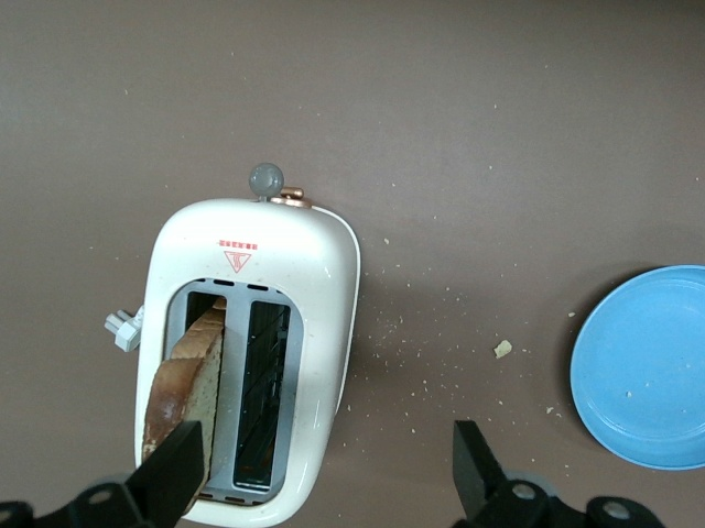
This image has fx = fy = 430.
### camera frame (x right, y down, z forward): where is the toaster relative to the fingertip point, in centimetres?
-1.6, -5.1, 9.9

